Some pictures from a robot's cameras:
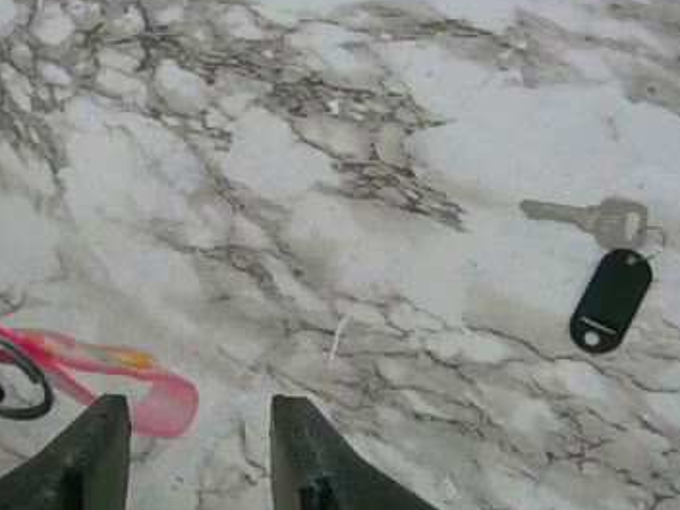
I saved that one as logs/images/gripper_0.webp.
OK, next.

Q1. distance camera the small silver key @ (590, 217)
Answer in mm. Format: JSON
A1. {"value_mm": 355}

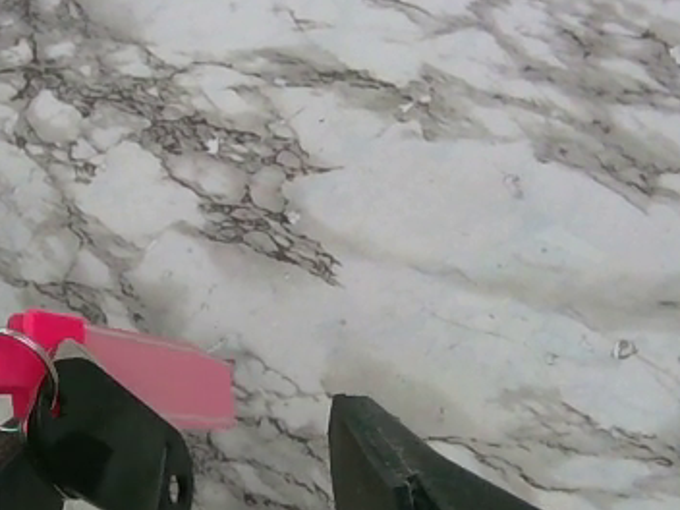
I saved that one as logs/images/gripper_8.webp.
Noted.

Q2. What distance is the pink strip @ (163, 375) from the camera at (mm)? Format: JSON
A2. {"value_mm": 158}

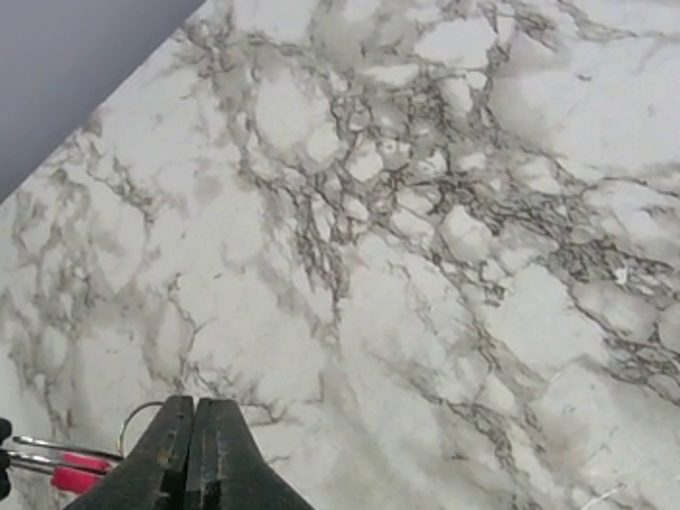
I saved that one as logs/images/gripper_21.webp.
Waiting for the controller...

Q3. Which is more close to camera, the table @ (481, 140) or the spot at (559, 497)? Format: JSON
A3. {"value": "spot at (559, 497)"}

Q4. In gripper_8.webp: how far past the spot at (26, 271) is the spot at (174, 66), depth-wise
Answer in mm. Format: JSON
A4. {"value_mm": 66}

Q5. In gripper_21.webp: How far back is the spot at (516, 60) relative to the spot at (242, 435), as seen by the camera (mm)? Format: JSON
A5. {"value_mm": 354}

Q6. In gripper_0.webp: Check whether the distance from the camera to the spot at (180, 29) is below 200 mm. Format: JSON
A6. {"value": false}

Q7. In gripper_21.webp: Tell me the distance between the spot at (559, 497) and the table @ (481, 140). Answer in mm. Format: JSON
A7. {"value_mm": 208}

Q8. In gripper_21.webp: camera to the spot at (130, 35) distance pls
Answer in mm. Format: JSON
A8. {"value_mm": 701}

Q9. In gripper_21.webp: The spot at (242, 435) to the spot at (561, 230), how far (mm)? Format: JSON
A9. {"value_mm": 309}

